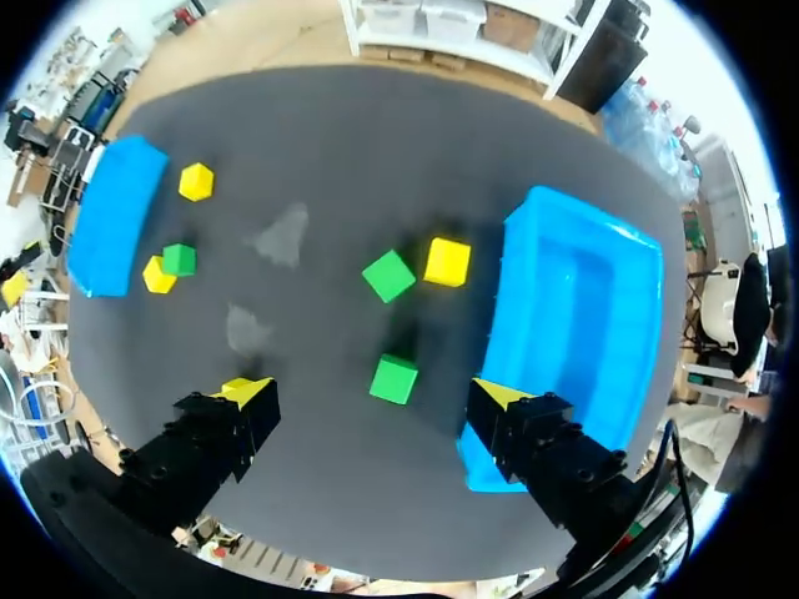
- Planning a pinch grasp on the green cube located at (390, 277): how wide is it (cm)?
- 2.8 cm wide.
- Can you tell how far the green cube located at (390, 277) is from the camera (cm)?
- Roughly 19.4 cm.
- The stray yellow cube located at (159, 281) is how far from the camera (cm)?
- That's 21.5 cm.
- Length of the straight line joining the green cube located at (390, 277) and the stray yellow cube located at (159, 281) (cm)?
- Best guess: 25.6 cm.
